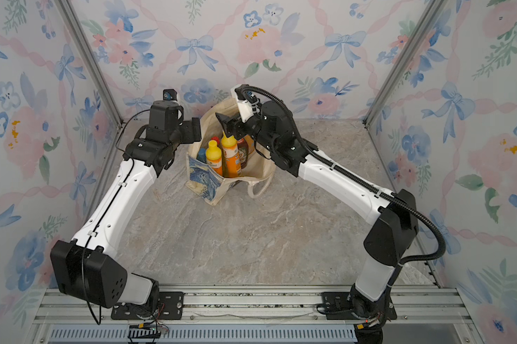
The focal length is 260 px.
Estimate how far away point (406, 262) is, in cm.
52.5
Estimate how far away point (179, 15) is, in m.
0.91
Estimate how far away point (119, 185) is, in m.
0.48
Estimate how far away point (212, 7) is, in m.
0.89
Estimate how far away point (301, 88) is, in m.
1.14
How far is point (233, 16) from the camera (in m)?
0.91
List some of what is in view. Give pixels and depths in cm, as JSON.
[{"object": "aluminium base rail", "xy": [213, 314], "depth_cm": 74.8}]
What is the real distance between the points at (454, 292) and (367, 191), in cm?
62.3
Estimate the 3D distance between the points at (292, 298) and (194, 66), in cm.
89.4
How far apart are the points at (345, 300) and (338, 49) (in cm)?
86.3
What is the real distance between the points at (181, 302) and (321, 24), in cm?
102.1
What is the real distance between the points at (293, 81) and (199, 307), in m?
0.90
